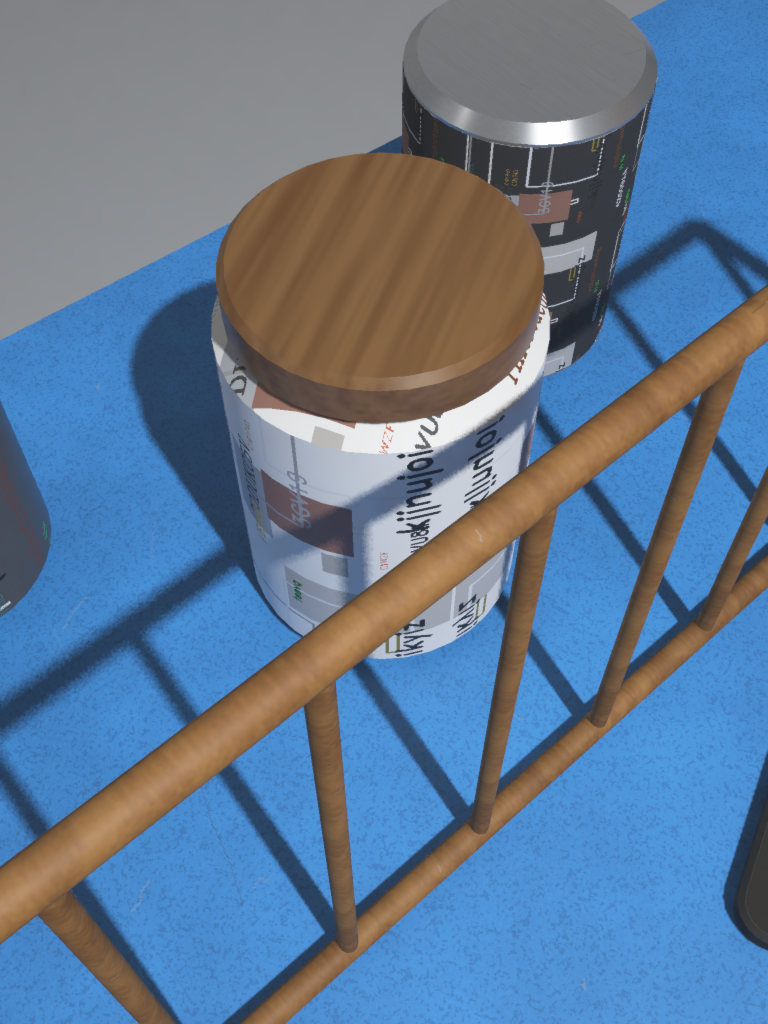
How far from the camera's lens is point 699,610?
365 mm

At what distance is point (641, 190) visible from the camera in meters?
0.47

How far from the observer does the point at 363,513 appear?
285 millimetres

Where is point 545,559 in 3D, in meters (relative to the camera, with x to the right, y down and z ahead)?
(0.027, 0.008, 0.201)

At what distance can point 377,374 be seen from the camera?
25.1 cm

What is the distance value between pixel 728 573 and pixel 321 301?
0.458 feet

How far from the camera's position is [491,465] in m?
0.28

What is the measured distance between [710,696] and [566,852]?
66 mm

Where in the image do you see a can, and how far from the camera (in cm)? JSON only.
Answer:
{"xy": [540, 132], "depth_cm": 32.4}

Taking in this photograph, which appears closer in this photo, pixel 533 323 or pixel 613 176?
pixel 533 323

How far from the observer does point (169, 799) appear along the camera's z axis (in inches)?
6.09

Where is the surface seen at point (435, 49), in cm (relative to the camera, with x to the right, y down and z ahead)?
(1.5, -13.3, 34.1)

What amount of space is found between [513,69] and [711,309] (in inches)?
5.44

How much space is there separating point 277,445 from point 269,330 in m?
0.03

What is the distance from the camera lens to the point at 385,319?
25.9cm

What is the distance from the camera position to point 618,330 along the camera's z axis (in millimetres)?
428

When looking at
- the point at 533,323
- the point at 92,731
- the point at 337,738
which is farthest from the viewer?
the point at 92,731

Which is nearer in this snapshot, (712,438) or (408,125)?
(712,438)
